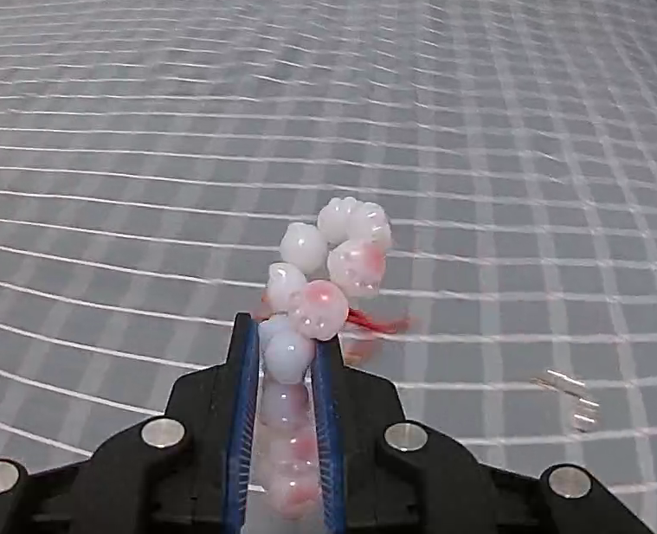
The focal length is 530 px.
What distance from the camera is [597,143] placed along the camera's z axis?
0.50 metres

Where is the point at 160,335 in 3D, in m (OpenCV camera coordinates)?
(-0.111, 0.048, 0.344)

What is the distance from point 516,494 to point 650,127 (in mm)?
596

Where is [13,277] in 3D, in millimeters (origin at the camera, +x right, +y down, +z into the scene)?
(-248, 14, 370)

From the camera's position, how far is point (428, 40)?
25.49 inches

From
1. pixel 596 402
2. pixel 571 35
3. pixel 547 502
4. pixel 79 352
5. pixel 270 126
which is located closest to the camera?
pixel 547 502

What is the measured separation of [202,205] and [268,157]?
3.35 inches

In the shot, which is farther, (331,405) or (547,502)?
(331,405)

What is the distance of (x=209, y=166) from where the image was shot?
47.3 centimetres

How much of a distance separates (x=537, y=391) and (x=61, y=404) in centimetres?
29.8

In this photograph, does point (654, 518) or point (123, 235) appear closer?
point (654, 518)

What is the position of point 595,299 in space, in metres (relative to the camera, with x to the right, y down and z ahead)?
(0.198, 0.029, 0.362)

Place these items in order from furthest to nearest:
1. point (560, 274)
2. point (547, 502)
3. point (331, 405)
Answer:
1. point (560, 274)
2. point (331, 405)
3. point (547, 502)

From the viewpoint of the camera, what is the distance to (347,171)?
46.7 centimetres

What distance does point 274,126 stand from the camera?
0.52m

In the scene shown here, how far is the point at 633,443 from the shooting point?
28.2 cm

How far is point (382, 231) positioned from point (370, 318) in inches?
8.87

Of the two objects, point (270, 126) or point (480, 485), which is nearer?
point (480, 485)

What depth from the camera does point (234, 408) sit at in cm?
8.5

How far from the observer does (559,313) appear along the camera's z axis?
35.4 cm

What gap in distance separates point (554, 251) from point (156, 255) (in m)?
0.31

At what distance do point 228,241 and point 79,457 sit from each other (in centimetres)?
19.8

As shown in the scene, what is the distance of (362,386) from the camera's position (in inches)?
3.76
